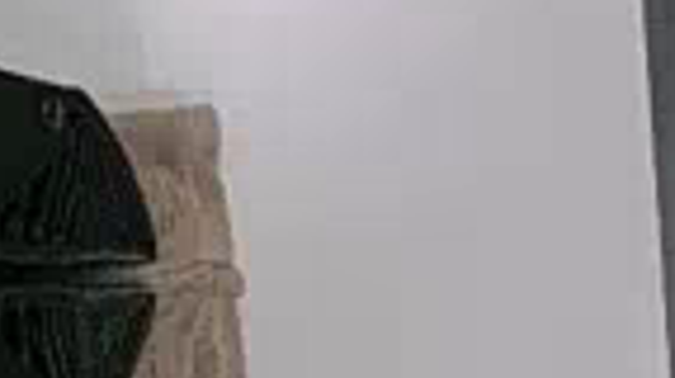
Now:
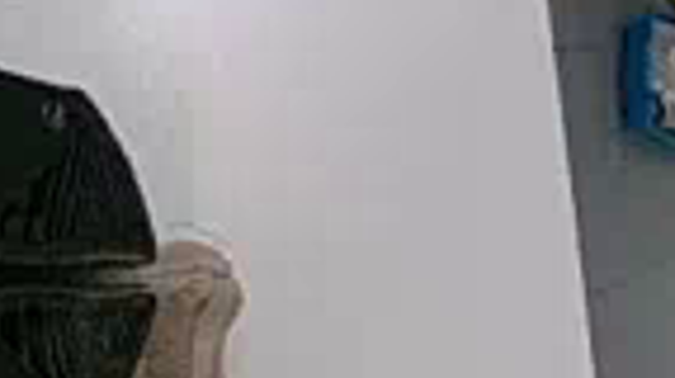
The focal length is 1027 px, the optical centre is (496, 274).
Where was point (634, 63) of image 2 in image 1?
out of view
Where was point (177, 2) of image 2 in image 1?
out of view
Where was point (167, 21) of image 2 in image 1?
out of view
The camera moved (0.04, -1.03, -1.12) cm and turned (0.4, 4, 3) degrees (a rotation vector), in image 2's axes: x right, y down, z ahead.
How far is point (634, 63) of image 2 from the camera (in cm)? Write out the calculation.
Match in image 1: out of view, so can't triangulate
Estimated depth ≈ 185.9 cm
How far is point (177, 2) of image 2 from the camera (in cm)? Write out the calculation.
Match in image 1: out of view, so can't triangulate
Estimated depth ≈ 26.5 cm
